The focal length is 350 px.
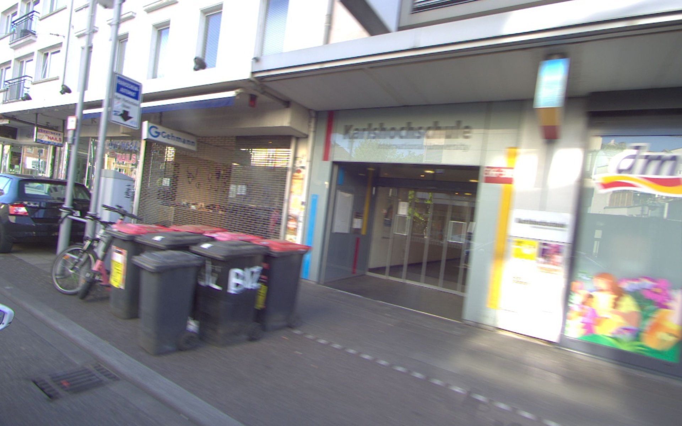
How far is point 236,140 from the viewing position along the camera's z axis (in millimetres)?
8576

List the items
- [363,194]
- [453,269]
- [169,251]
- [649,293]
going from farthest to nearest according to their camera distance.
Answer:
1. [453,269]
2. [363,194]
3. [649,293]
4. [169,251]

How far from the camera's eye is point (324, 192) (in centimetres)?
704

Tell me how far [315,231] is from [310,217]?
30 centimetres

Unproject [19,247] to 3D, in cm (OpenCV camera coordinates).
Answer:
(-659, 49, 716)

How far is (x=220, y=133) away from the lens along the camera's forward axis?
8281mm

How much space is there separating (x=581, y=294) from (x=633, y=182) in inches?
61.5

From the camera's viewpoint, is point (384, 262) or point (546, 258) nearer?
point (546, 258)

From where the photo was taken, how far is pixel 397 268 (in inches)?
435

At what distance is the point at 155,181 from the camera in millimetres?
10617

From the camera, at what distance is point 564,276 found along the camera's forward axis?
4913 millimetres

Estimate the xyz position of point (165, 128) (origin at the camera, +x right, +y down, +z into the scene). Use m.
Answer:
(-4.16, -2.12, 8.25)

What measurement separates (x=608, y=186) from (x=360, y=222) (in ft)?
15.4

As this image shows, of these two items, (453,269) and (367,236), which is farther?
(453,269)

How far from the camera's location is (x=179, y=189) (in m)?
11.6

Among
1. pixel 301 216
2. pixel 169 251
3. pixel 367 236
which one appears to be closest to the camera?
pixel 169 251

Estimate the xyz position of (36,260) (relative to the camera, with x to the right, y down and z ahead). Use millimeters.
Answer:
(-5473, 655, 6267)

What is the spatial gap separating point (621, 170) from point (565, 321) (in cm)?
208

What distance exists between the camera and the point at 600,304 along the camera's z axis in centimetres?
468

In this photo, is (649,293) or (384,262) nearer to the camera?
(649,293)

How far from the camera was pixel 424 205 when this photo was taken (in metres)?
12.6

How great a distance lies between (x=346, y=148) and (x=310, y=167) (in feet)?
3.06

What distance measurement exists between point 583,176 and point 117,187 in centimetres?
678
